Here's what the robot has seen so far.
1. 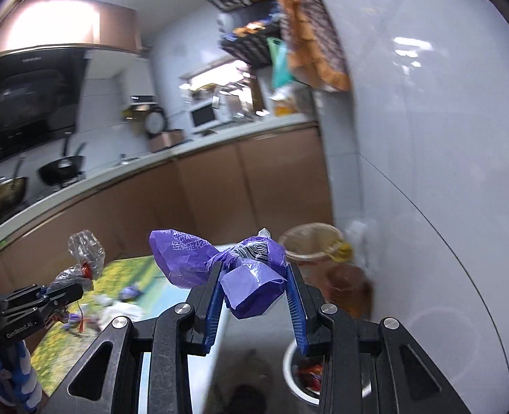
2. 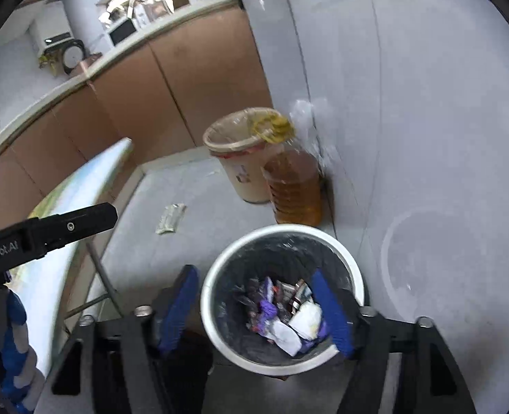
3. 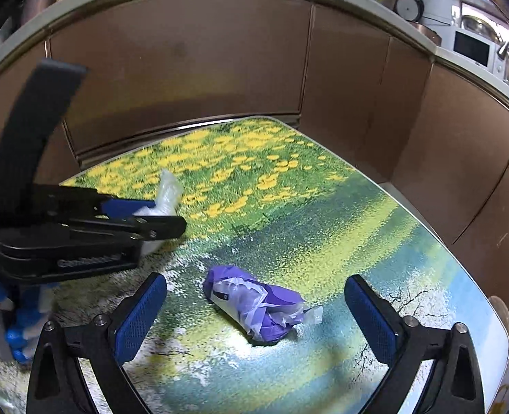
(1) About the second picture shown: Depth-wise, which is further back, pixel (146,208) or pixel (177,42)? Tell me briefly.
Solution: It's pixel (146,208).
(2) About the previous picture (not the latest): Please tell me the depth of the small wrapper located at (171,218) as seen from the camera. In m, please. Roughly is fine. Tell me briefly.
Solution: About 0.87 m from the camera.
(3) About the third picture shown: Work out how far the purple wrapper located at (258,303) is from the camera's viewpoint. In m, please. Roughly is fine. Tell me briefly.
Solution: It's roughly 0.11 m from the lens.
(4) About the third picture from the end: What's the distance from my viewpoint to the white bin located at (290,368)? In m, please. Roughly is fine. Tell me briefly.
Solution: The camera is 0.38 m from the white bin located at (290,368).
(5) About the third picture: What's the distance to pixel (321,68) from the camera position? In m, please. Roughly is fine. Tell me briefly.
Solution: Depth: 0.43 m.
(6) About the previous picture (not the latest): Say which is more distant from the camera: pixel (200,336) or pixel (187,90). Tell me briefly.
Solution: I think pixel (187,90).
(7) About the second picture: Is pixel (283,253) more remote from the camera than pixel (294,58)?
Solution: no
